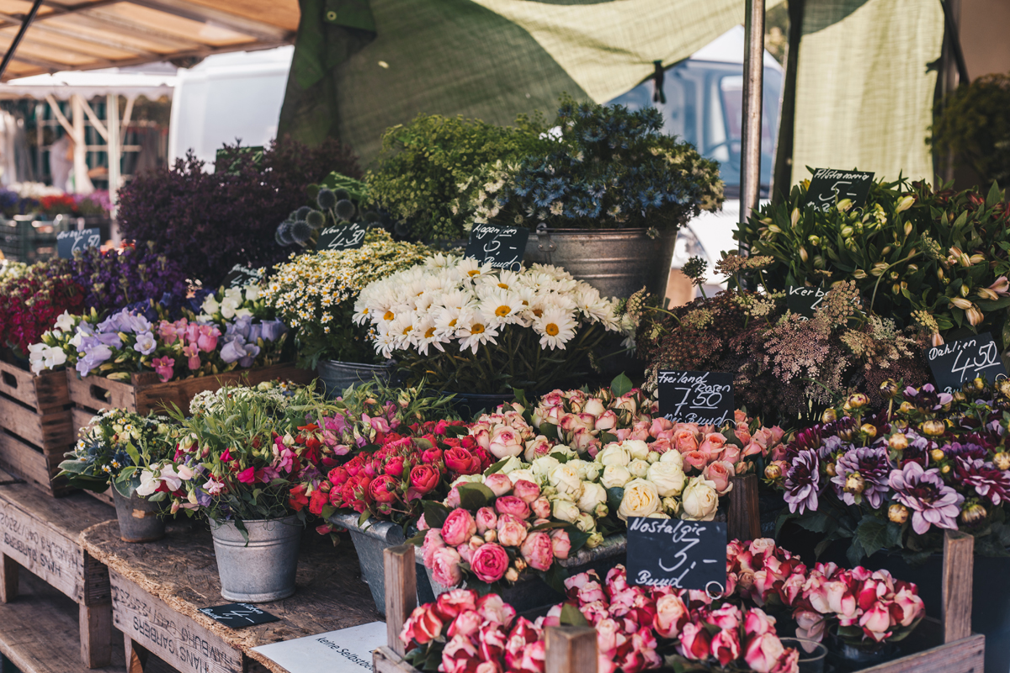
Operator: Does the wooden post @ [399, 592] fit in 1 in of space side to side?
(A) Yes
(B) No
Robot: B
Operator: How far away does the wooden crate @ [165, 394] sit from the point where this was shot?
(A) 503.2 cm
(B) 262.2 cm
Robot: B
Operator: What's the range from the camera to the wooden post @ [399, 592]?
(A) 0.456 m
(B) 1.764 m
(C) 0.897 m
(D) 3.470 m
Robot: B
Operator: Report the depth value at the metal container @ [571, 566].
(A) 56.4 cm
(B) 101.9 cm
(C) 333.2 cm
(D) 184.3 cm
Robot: D
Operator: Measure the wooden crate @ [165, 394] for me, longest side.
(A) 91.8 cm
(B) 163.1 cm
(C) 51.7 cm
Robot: C
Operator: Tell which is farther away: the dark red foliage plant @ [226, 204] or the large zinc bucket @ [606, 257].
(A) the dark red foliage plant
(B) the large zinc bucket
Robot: A
